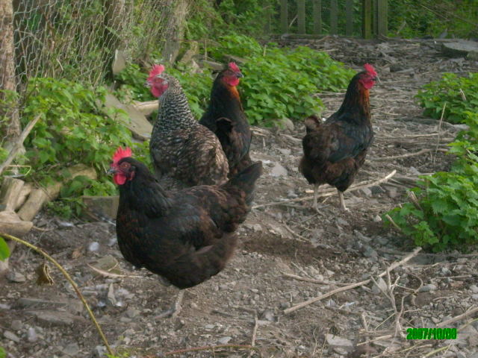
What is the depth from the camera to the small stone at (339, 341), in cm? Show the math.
Edge pixels: (325, 337), (352, 346)
True size across the view ~ 17.9 cm
Size in the image = sqrt((352 - 325)**2 + (346 - 337)**2) = 28 px
Focal length ~ 620 px
Depth = focal length * true size / size in the image = 620 * 17.9 / 28 = 396.4 cm
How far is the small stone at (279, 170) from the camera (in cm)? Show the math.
Edge pixels: (269, 172), (287, 172)
True size across the view ~ 18.8 cm
Size in the image = 287 - 269 = 18 px
Depth = focal length * true size / size in the image = 620 * 18.8 / 18 = 647.6 cm
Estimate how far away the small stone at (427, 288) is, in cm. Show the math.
Edge pixels: (418, 289), (436, 287)
True size across the view ~ 12.8 cm
Size in the image = sqrt((436 - 418)**2 + (289 - 287)**2) = 18 px
Depth = focal length * true size / size in the image = 620 * 12.8 / 18 = 440.9 cm
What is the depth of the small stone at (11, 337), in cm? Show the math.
Edge pixels: (2, 333), (20, 340)
True size across the view ~ 11.1 cm
Size in the image = sqrt((20 - 2)**2 + (340 - 333)**2) = 19 px
Depth = focal length * true size / size in the image = 620 * 11.1 / 19 = 362.2 cm
